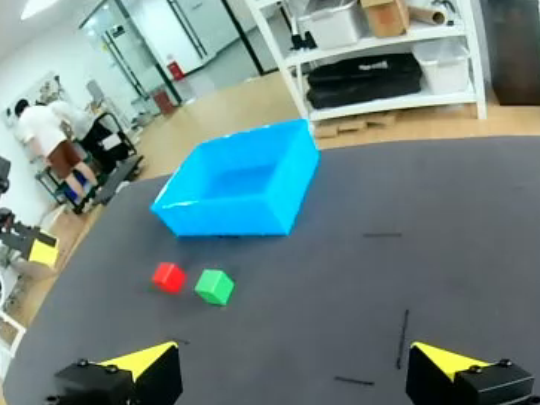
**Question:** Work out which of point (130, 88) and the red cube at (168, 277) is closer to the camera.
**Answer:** The red cube at (168, 277).

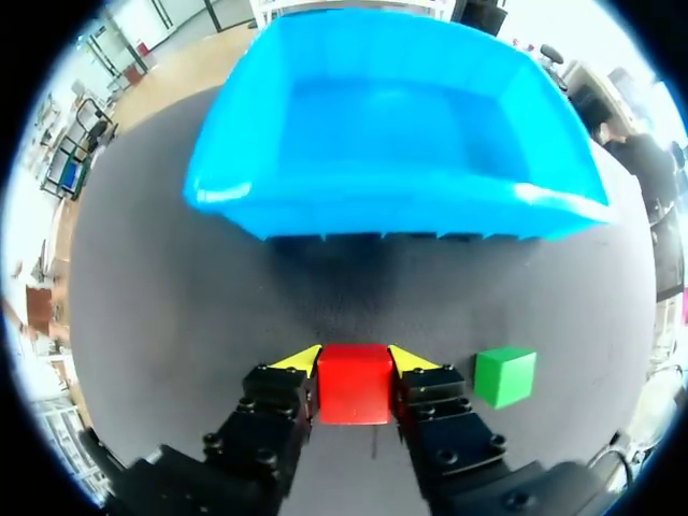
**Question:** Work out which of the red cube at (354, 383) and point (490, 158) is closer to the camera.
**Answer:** The red cube at (354, 383).

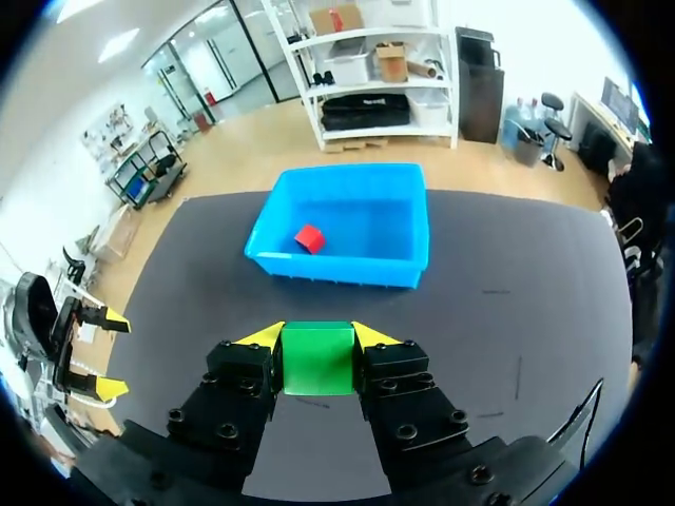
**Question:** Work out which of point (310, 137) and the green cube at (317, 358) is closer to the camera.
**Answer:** The green cube at (317, 358).

